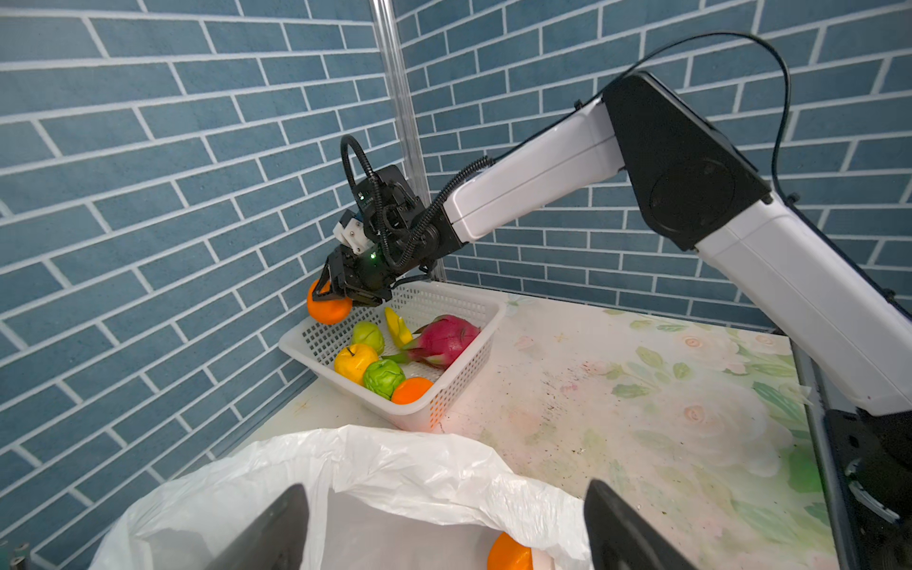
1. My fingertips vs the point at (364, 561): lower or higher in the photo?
higher
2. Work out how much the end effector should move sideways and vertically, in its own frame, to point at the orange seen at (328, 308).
left by 17.2 cm, down by 12.8 cm
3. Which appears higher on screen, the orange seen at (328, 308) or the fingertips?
the orange seen at (328, 308)
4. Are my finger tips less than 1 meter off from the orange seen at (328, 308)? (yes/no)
yes
